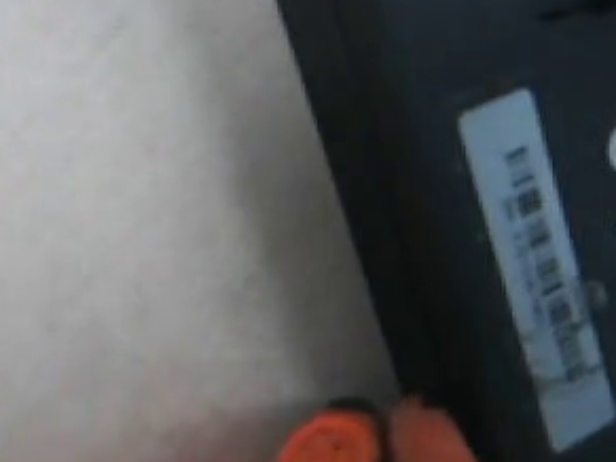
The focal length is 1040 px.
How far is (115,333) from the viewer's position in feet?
0.353

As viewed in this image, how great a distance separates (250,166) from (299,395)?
0.027 m

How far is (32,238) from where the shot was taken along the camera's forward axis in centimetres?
10.2

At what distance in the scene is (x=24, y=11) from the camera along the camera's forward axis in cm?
10.0

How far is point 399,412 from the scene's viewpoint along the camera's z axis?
112 millimetres

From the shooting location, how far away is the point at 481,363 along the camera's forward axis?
0.346 feet

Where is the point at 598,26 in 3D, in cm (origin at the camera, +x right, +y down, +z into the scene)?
(3.0, -2.1, 10.5)

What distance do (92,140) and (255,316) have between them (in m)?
0.027

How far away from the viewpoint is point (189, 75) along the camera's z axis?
11.0 centimetres

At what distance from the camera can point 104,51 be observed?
105 millimetres

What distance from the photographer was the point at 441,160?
10.0cm

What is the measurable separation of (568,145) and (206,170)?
3.8cm

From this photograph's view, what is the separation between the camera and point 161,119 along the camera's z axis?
0.357 ft

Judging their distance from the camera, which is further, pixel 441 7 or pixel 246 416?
pixel 246 416

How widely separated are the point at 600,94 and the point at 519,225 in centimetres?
1.6

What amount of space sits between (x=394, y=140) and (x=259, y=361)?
0.107 ft

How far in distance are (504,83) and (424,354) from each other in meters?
0.031

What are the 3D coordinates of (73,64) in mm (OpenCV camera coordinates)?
(-23, -16, 103)

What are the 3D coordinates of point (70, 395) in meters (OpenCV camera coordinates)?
(-0.023, 0.016, 0.106)
